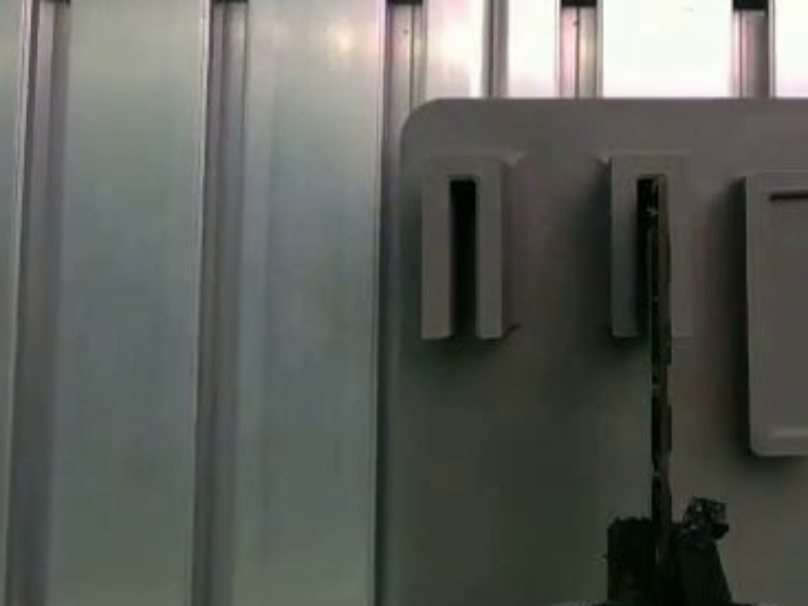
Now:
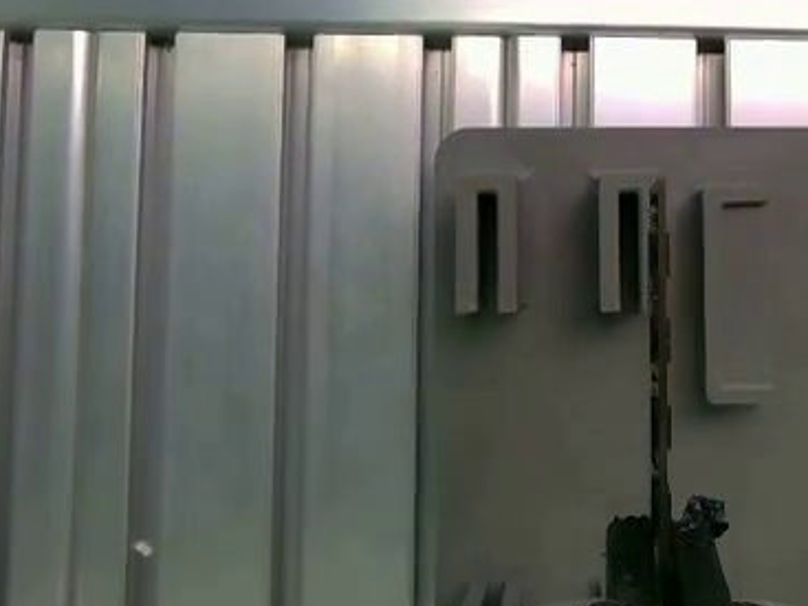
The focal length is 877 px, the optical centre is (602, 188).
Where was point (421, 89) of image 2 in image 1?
[385, 52]
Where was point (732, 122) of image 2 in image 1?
[777, 93]
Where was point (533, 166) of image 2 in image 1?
[525, 147]
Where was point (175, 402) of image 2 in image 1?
[68, 450]
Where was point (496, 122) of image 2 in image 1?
[478, 93]
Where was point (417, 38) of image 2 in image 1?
out of view
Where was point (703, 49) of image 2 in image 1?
[740, 4]
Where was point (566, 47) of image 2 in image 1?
[567, 0]
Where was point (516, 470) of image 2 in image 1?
[504, 539]
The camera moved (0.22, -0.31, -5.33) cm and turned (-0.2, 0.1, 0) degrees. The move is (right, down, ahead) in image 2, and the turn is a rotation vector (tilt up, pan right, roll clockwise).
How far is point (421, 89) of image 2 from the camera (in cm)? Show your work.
Match in image 1: (385, 52)
Lens distortion: small
Without the rotation = (385, 52) rotated by (0.2, -0.1, 0) degrees = (383, 49)
Shift in y = 49 − 89 = -40 px
Pixels from centre = 49 − 188 = -139 px
Depth = (focal length × move down − pixels from centre × move ahead) / shift = (877 × (-0.31) − (-139) × (-5.33)) / (-40) = (-271.87 − 740.87) / (-40) = -1012.74 / (-40) = 25.3 cm
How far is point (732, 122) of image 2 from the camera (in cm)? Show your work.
Match in image 1: (777, 93)
Lens distortion: small
Without the rotation = (777, 93) rotated by (0.2, -0.1, 0) degrees = (775, 90)
Shift in x = 775 − 732 = 43 px
Pixels from centre = 775 − 602 = 173 px
Depth = (focal length × move right − pixels from centre × move ahead) / shift = (877 × 0.22 − 173 × (-5.33)) / 43 = (192.94 − (-922.09)) / 43 = 1115.03 / 43 = 25.9 cm
